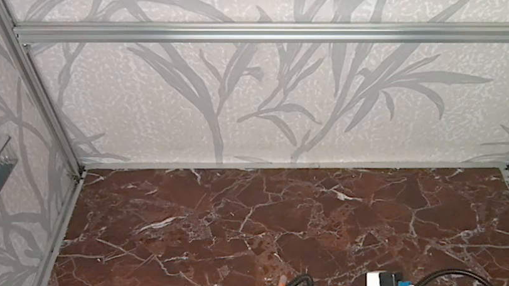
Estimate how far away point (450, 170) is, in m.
1.235
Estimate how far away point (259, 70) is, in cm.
106.2
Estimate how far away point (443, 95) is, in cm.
112.6
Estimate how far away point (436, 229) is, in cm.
111.0
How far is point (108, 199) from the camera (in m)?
1.174
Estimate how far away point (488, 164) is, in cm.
128.4
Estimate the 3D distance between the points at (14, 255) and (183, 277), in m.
0.371
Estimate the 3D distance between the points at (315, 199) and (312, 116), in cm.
21.0
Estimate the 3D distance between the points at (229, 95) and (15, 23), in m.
0.466
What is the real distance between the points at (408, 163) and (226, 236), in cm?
55.3
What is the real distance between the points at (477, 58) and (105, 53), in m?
0.832
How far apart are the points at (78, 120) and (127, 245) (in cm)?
35.2
